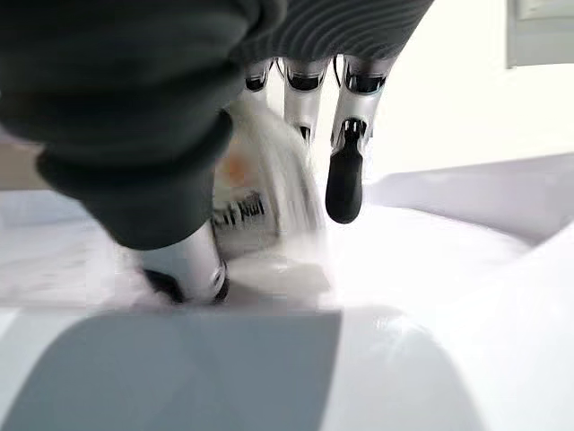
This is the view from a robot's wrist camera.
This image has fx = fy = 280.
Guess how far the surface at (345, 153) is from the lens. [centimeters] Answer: Seen from the camera, the surface at (345, 153) lies at a depth of 10.5 cm.
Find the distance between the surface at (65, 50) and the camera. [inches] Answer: The camera is separated from the surface at (65, 50) by 1.3 in.
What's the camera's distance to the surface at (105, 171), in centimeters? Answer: The depth of the surface at (105, 171) is 4.5 cm.
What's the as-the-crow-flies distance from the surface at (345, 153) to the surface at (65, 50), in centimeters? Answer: The 3D distance between the surface at (345, 153) and the surface at (65, 50) comes to 8.8 cm.
